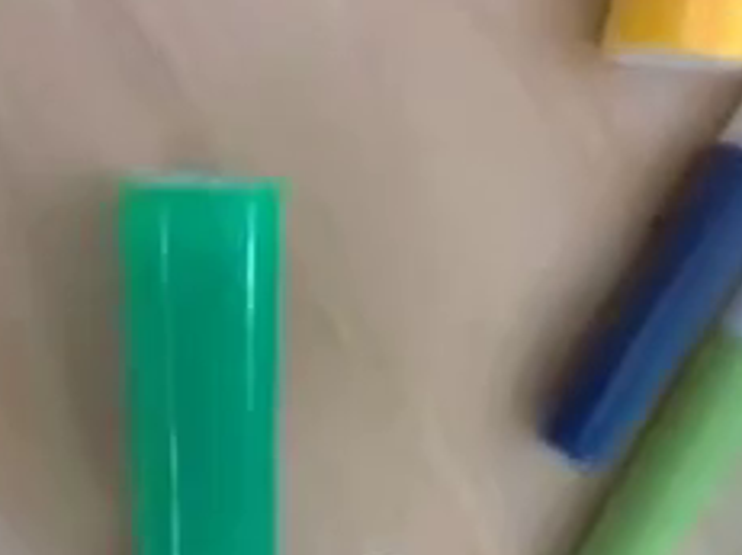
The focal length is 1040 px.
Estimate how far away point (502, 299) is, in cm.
13.8
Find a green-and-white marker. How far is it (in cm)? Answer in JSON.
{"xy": [692, 447], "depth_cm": 14.6}
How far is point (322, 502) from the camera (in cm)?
13.8
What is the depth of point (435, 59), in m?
0.13
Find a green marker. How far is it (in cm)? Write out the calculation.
Location: (200, 222)
Endpoints: (130, 463), (274, 463)
Span in the image = 274 − 130 = 144 px
Physical span ≈ 1.7 cm
Depth = focal length × physical span ÷ span in the image = 1040 × 1.7 ÷ 144 = 12.3 cm
